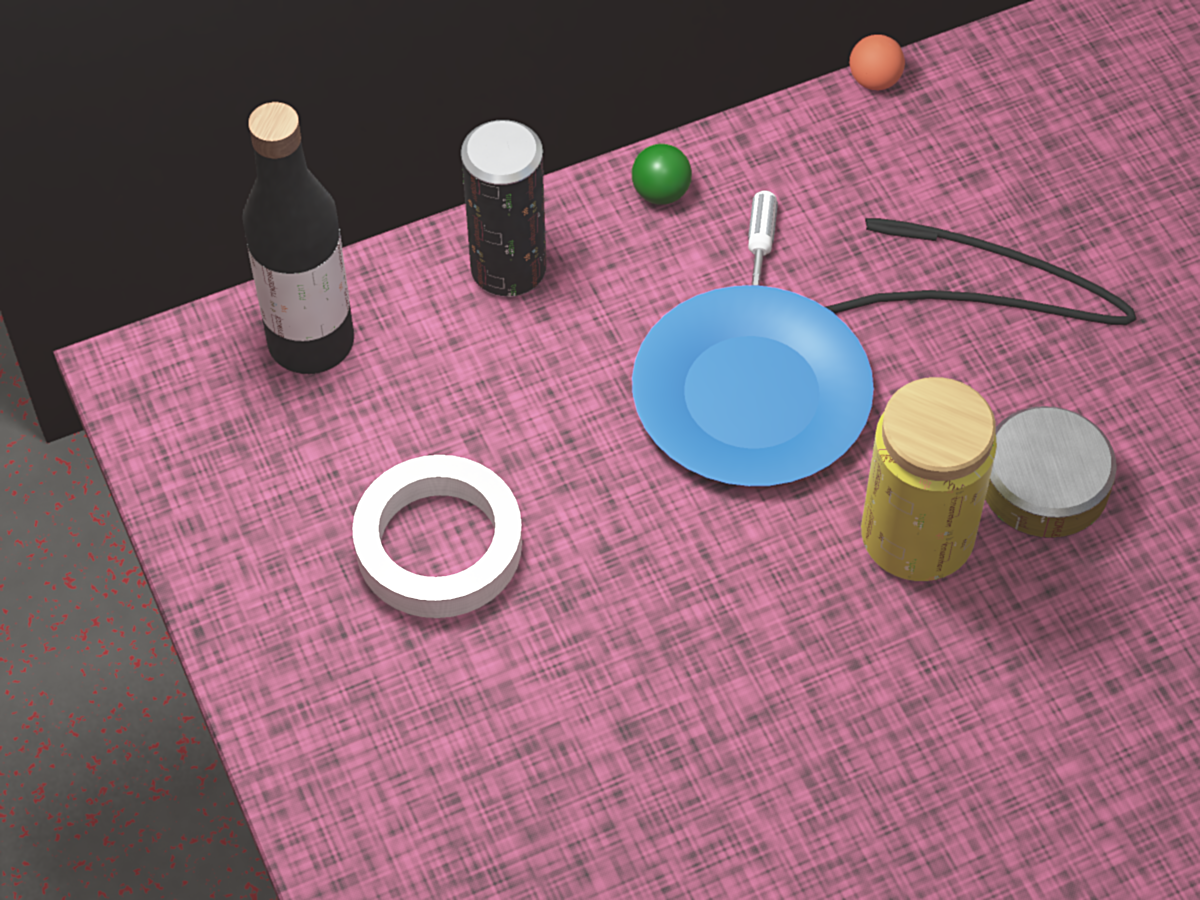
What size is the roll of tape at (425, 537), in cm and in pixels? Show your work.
Physical size ~ 10.6 cm
Edge pixels: (355, 544), (520, 528)
Size in the image = sqrt((520 - 355)**2 + (544 - 528)**2) = 166 px
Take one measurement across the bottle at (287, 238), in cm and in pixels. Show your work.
Physical size ~ 5.9 cm
Edge pixels: (248, 245), (339, 230)
Size in the image = sqrt((339 - 248)**2 + (245 - 230)**2) = 92 px
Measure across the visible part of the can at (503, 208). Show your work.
Physical size ~ 5.2 cm
Edge pixels: (466, 210), (544, 207)
Size in the image = sqrt((544 - 466)**2 + (210 - 207)**2) = 78 px
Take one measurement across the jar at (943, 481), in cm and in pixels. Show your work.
Physical size ~ 7.3 cm
Edge pixels: (870, 467), (986, 490)
Size in the image = sqrt((986 - 870)**2 + (490 - 467)**2) = 118 px
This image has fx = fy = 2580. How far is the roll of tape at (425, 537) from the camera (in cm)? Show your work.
Depth = focal length * physical size / size in the image = 2580 * 10.6 / 166 = 164.7 cm
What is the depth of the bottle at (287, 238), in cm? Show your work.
Depth = focal length * physical size / size in the image = 2580 * 5.9 / 92 = 165.5 cm
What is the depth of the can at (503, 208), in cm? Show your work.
Depth = focal length * physical size / size in the image = 2580 * 5.2 / 78 = 172.0 cm
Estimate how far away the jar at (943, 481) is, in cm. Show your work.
Depth = focal length * physical size / size in the image = 2580 * 7.3 / 118 = 159.6 cm
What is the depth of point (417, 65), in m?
2.243
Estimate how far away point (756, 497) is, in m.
1.700
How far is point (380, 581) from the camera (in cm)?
163.9
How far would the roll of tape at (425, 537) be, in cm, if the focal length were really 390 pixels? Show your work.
Depth = focal length * physical size / size in the image = 390 * 10.6 / 166 = 24.9 cm
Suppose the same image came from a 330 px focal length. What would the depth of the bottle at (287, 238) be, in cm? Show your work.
Depth = focal length * physical size / size in the image = 330 * 5.9 / 92 = 21.2 cm
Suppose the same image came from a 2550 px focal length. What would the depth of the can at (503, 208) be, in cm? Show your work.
Depth = focal length * physical size / size in the image = 2550 * 5.2 / 78 = 170.0 cm
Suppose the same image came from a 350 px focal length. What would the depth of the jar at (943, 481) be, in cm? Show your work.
Depth = focal length * physical size / size in the image = 350 * 7.3 / 118 = 21.7 cm
